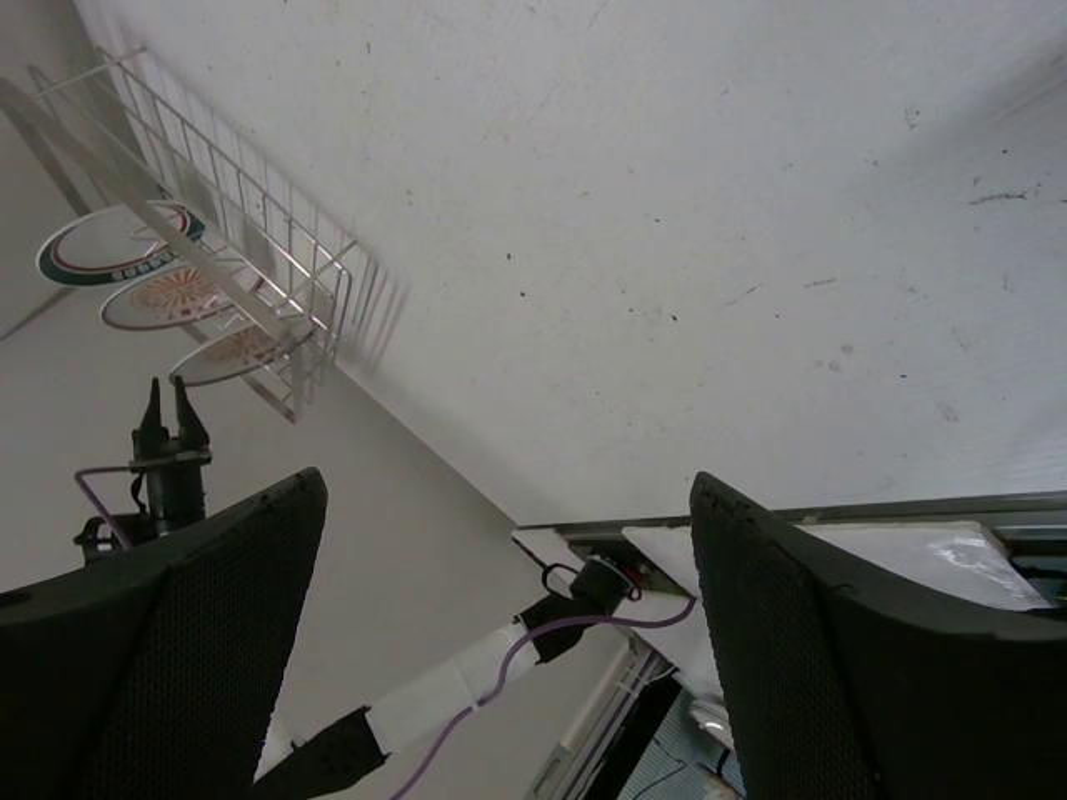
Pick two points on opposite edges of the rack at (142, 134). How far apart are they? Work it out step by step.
Real size ≈ 41.8 cm
Opposite edges: (37, 68), (338, 347)
Size in the image = √((338 − 37)² + (347 − 68)²) = 410 px
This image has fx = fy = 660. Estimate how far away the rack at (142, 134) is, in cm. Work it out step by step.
Depth = focal length × real size ÷ size in the image = 660 × 41.8 ÷ 410 = 67.3 cm
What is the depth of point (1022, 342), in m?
0.246
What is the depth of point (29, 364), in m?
0.909
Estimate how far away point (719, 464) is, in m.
0.469
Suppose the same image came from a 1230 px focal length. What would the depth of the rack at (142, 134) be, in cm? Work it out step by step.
Depth = focal length × real size ÷ size in the image = 1230 × 41.8 ÷ 410 = 125.4 cm
